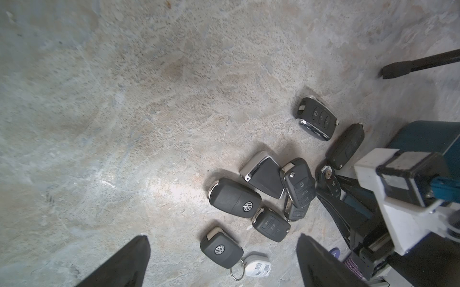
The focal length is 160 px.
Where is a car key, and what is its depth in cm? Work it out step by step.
Position in the image: (230, 196)
Edges: (227, 212), (240, 184)
Span in pixels = √((240 - 227)² + (212 - 184)²) = 31 px
Real span ≈ 3.3 cm
Depth = focal length × real span / span in pixels = 160 × 3.3 / 31 = 17.0 cm
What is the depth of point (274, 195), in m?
0.203
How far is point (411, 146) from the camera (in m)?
0.262
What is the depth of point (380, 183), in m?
0.149
